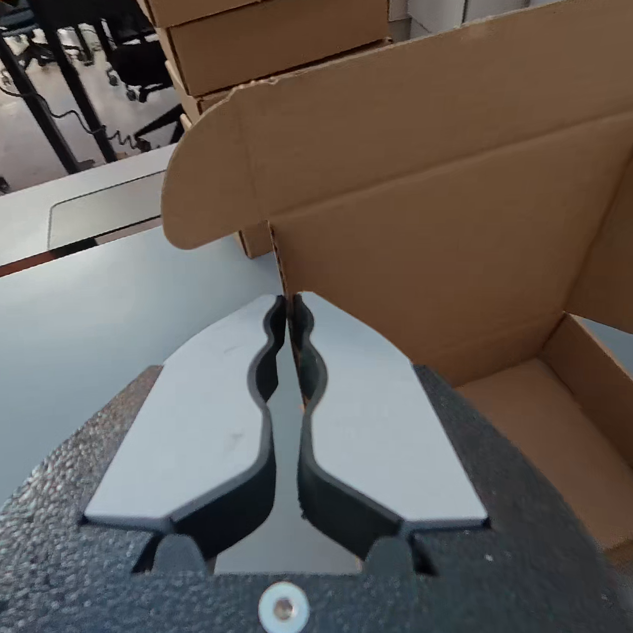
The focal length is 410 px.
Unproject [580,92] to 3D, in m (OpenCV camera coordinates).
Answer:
(0.081, -0.069, 0.137)

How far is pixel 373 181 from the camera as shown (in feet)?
0.439

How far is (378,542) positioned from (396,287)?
12.4 cm

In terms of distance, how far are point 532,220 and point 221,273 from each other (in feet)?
0.811

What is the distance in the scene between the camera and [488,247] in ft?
0.565

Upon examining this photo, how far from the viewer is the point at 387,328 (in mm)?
189

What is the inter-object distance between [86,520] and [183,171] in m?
0.087

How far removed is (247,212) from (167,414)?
0.070 metres

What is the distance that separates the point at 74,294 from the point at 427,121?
0.339m

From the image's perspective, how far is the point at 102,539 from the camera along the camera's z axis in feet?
0.186

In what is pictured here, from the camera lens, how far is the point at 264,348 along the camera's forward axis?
9.8 centimetres

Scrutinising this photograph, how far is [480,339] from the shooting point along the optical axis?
0.219m

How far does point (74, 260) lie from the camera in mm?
384

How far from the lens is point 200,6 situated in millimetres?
248

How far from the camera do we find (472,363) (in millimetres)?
236

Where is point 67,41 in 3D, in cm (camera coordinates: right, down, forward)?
(-221.2, -242.0, 352.9)

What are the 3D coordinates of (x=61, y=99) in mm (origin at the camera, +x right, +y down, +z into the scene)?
(-1826, -1541, 2834)

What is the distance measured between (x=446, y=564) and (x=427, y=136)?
116 mm
